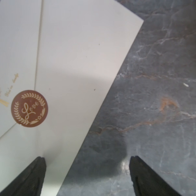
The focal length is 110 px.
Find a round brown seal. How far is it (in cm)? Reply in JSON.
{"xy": [29, 109], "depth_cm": 9.3}
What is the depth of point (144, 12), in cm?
9.7
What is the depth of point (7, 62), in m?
0.09
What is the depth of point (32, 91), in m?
0.09
